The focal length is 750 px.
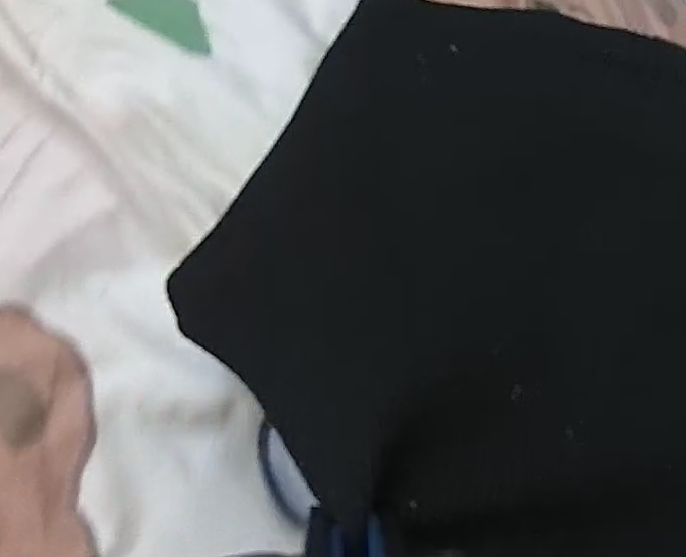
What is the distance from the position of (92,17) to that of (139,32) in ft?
0.081

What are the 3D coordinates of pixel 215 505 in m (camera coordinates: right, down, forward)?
(-0.041, 0.072, 0.230)

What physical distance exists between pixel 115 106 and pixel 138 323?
0.101 meters

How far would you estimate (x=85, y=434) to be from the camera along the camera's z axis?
233 millimetres

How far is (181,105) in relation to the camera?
12.11 inches

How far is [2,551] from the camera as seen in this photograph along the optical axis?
0.206 metres

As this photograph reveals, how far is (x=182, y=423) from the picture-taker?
242mm

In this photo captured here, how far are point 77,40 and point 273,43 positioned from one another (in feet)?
0.295

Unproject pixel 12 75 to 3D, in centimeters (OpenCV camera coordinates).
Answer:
(-14.2, -9.0, 29.6)

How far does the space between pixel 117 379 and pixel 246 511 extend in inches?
2.46

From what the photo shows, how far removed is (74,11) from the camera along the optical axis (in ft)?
1.049

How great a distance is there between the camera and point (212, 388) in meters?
0.249

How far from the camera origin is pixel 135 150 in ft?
0.958

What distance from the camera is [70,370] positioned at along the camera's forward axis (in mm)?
243

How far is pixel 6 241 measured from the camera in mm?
262

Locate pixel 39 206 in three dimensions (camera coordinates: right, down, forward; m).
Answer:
(-0.116, -0.029, 0.271)
